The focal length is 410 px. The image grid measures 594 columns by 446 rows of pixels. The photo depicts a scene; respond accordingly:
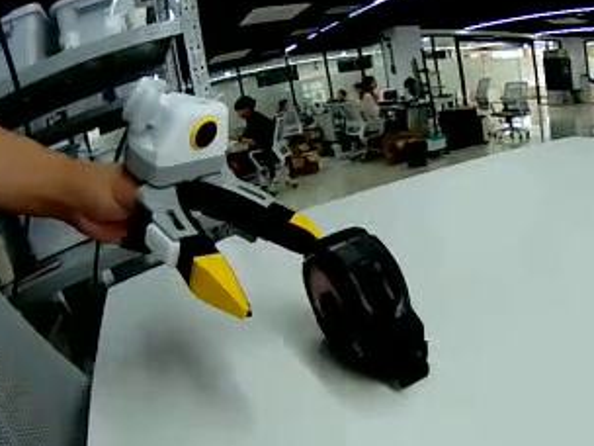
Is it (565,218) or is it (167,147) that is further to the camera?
(565,218)

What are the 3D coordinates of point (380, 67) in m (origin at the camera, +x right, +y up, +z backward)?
(1.069, 2.210, -5.456)

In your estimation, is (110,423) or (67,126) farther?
(67,126)

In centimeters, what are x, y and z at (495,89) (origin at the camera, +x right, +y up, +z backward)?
(256.4, 190.3, -493.2)

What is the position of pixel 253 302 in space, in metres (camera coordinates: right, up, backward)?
(-0.046, -0.079, -0.413)

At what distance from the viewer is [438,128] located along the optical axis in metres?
4.583

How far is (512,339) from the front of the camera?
243 mm

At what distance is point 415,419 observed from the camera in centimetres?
20.3

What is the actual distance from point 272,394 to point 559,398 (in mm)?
183

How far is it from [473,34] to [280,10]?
8.554 feet

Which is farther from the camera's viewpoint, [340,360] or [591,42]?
[591,42]

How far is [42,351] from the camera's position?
315 millimetres

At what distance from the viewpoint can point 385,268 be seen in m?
0.243

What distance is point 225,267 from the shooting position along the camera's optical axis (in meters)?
0.278

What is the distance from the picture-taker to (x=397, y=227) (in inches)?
20.44

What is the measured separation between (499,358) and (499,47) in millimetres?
5898

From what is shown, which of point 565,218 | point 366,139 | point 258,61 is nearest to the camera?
point 565,218

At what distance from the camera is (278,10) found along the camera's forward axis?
4915 millimetres

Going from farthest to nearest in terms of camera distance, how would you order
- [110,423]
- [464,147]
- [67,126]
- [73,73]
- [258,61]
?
[258,61] > [464,147] > [67,126] > [73,73] > [110,423]

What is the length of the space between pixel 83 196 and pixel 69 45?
961mm

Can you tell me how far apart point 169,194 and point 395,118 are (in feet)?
15.825

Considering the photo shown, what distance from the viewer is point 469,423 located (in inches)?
7.35

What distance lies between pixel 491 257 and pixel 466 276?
0.153 feet
